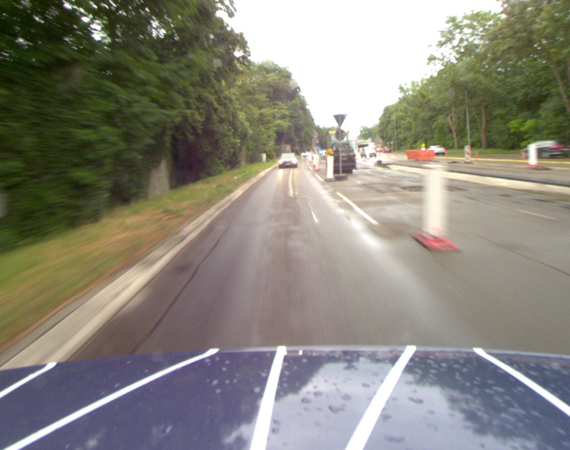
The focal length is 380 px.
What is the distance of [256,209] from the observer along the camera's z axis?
11432mm

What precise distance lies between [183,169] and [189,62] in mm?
18943

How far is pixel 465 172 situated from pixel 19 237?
20.2 m

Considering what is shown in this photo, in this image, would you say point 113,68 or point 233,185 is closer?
point 113,68

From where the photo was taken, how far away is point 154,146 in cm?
1581

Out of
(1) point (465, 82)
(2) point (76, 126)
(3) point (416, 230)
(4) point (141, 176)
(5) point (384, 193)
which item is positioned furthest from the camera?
(1) point (465, 82)

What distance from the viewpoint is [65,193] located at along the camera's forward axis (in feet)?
30.6

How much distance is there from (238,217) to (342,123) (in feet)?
36.5

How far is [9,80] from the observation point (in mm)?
8108

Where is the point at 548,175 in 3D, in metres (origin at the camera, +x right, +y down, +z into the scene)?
(12.07, -2.33, 17.53)

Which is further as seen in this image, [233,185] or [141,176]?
[233,185]

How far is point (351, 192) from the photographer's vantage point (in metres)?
15.2

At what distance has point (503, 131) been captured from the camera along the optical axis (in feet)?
143

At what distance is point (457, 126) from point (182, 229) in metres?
56.6

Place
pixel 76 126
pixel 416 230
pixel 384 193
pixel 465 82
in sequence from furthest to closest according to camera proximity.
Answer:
pixel 465 82
pixel 384 193
pixel 76 126
pixel 416 230

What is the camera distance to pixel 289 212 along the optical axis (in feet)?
35.1

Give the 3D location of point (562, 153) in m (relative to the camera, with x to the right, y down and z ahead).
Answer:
(20.76, -5.46, 28.37)

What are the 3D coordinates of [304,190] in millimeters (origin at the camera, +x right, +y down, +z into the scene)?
(806, -1510, 16321)

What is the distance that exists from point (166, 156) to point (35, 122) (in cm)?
832

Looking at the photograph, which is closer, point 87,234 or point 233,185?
point 87,234

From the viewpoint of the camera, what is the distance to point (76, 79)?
8528 millimetres

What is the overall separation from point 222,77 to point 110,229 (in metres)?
12.2

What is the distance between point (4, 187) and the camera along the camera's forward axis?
8.45 m
